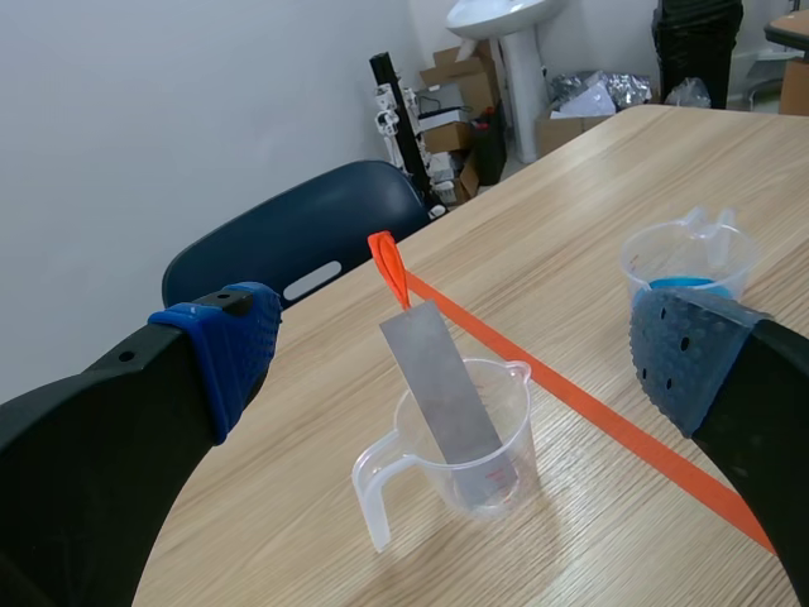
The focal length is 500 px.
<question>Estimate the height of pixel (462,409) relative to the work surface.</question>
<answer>7.7 centimeters</answer>
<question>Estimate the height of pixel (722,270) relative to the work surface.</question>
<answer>4.6 centimeters</answer>
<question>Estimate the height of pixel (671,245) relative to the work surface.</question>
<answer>6.7 centimeters</answer>
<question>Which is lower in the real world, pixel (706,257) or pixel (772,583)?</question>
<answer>pixel (772,583)</answer>
